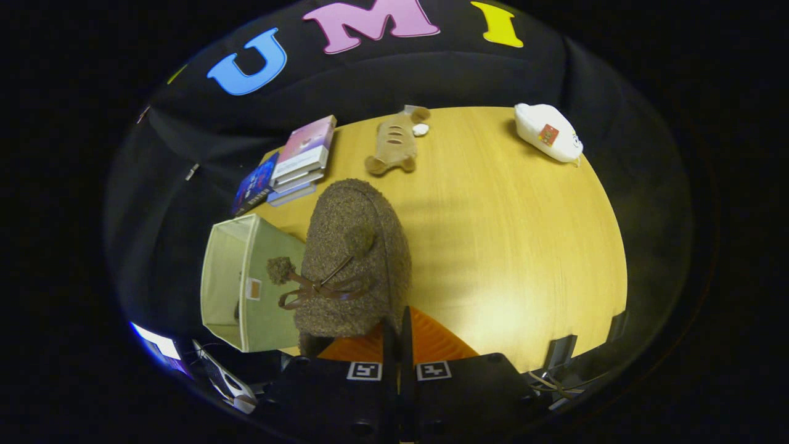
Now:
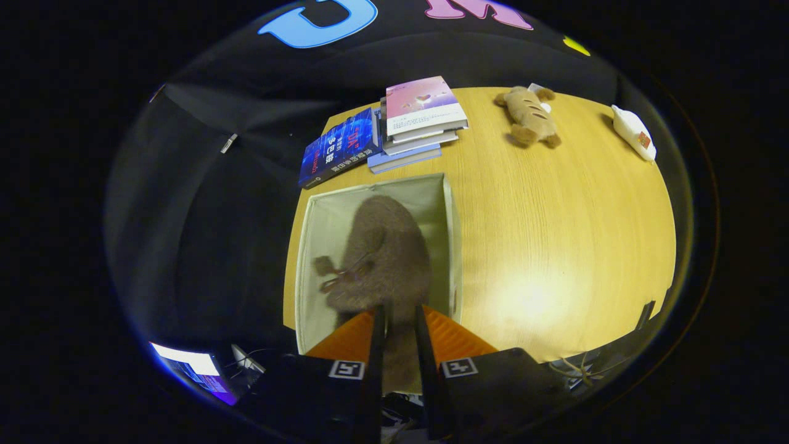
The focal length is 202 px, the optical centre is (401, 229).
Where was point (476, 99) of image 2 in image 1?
[364, 132]
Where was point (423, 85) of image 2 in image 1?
[313, 128]
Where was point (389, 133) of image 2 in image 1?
[274, 177]
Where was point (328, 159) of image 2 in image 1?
[246, 194]
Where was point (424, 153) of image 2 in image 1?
[302, 190]
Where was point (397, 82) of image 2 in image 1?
[313, 121]
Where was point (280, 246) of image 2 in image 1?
hidden
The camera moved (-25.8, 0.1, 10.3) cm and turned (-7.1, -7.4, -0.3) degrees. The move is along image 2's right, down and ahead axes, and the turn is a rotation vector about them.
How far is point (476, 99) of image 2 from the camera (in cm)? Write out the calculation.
Match in image 1: (364, 132)
Lens distortion: too large to triangulate
Depth by eye: about 43.5 cm
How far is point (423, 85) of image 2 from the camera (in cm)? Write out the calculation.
Match in image 1: (313, 128)
Lens distortion: too large to triangulate
Depth by eye: about 38.9 cm
